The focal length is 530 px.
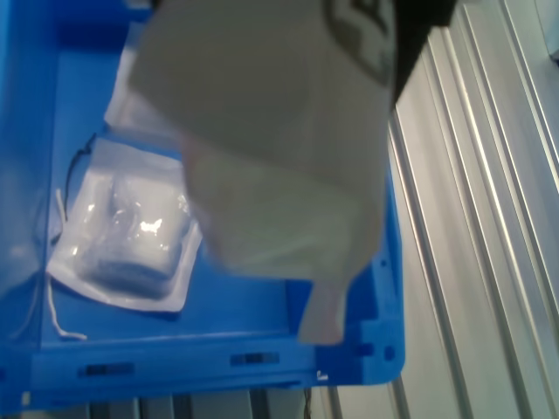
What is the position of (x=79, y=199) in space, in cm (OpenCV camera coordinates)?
(-10.7, -0.2, 28.5)

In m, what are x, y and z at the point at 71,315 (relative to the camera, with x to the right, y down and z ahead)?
(-0.107, 0.057, 0.275)

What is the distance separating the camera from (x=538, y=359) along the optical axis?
1.118 ft

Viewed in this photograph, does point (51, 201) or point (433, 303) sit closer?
point (51, 201)

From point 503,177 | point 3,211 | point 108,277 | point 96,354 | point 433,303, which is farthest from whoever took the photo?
point 503,177

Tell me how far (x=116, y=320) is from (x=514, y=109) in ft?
1.041

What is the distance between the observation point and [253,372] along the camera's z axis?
222 millimetres

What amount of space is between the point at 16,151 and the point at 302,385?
15.1cm

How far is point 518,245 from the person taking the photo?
36.5 cm

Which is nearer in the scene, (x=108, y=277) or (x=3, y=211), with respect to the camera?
(x=3, y=211)

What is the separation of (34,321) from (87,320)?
0.106 feet

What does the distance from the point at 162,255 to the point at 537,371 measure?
245 millimetres

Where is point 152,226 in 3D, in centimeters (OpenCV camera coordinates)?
(-6.3, 1.1, 26.6)

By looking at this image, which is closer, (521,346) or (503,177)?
(521,346)

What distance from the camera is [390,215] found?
0.664ft

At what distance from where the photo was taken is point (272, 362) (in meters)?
0.227

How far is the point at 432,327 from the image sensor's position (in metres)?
0.329

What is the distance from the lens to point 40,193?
0.868ft

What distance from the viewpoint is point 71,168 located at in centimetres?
29.7

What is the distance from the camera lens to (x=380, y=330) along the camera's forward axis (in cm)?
19.2

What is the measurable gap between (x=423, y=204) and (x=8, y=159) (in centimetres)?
25.3

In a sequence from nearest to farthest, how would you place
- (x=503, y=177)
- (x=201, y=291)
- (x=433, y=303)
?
(x=201, y=291), (x=433, y=303), (x=503, y=177)

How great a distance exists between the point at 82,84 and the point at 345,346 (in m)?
0.220
